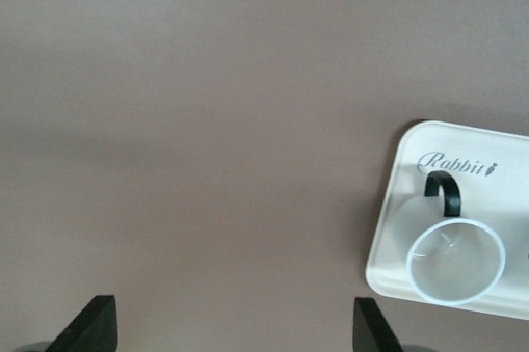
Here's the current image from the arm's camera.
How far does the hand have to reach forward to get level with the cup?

296 millimeters

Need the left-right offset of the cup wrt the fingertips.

238 millimeters to the right

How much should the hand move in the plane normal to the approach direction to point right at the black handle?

190 millimeters to the right / 29 millimeters up

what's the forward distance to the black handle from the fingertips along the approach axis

246 millimeters

